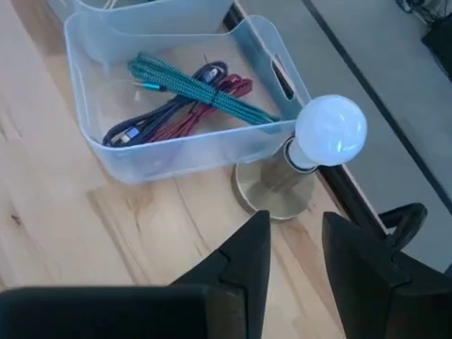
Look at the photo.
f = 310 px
The light bulb at x=330, y=127 measures 57 millimeters across.
The depth of the light bulb at x=330, y=127 is 240 millimeters.
In camera coordinates, the white bin at x=228, y=142 has a depth of 274 millimeters.
